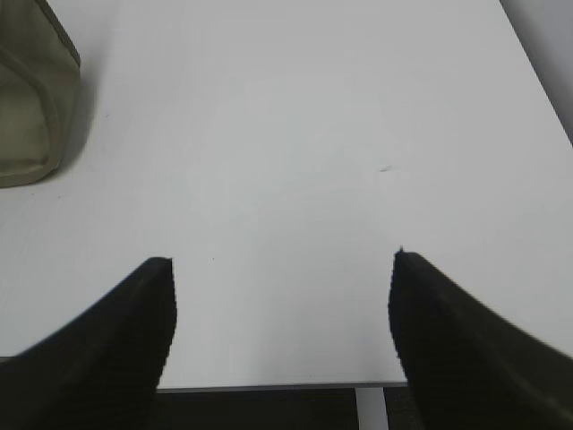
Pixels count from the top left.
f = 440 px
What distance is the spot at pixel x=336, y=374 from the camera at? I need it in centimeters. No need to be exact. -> 31 cm
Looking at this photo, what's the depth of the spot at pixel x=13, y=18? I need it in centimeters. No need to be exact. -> 36 cm
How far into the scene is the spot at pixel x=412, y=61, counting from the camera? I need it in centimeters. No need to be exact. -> 49 cm
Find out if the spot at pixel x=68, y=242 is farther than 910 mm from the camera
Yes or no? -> no
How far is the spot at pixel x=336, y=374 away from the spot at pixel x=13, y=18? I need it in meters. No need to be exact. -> 0.38 m
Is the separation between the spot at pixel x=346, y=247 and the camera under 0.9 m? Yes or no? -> yes
